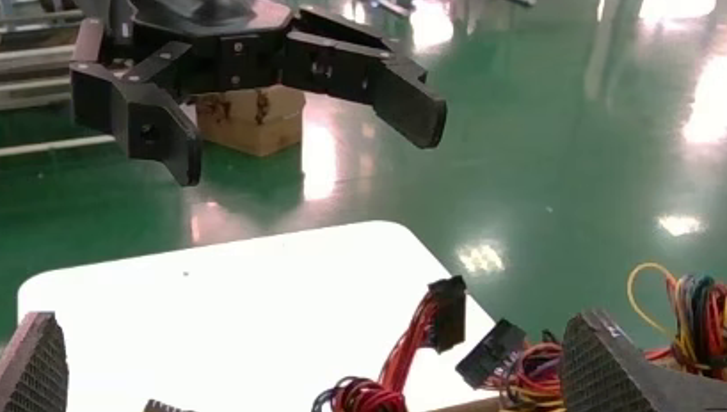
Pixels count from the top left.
[INFO] lens-to-point at (x=614, y=52) distance: 3.88 m
[INFO] the point at (x=615, y=70) distance to camera: 3.67 m
[INFO] true distance the point at (x=251, y=343) to the point at (x=615, y=70): 3.13 m
[INFO] sensor-to-point at (x=137, y=354) distance: 0.85 m
[INFO] the point at (x=230, y=134) z distance from camera: 2.86 m
[INFO] distance camera to the point at (x=251, y=343): 0.88 m
